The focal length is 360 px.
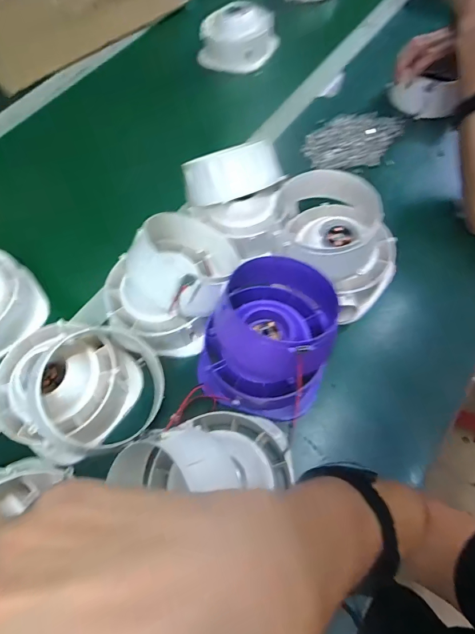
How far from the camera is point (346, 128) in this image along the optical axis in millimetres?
583

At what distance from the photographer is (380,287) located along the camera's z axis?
439mm

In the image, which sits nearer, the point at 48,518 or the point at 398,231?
the point at 48,518

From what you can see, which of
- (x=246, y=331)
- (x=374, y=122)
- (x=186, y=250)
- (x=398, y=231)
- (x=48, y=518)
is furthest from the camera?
(x=374, y=122)

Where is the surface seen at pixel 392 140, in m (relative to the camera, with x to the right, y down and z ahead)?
(0.238, -0.271, 0.561)

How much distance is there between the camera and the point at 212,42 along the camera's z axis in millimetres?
683

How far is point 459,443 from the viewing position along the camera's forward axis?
101.9cm

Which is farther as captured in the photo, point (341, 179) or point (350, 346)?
point (350, 346)

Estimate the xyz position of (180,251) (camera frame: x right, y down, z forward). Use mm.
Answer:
(-68, -78, 437)

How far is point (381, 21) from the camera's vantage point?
2.284ft

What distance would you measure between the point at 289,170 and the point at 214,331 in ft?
1.046

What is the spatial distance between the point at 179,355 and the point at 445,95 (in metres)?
0.554

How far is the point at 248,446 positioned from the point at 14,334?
0.353 meters

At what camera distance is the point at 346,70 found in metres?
0.656

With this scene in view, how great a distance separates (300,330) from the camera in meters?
0.383

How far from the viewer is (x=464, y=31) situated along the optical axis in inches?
16.74

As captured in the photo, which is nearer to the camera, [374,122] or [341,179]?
[341,179]

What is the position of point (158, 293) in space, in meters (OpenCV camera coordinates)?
(-0.090, -0.027, 0.413)

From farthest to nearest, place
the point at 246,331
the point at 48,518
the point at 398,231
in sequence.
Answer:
the point at 398,231 > the point at 246,331 > the point at 48,518

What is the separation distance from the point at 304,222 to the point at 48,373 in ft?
1.095

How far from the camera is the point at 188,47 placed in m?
0.873

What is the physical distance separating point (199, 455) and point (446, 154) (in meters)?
0.559

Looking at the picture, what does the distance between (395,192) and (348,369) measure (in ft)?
0.897
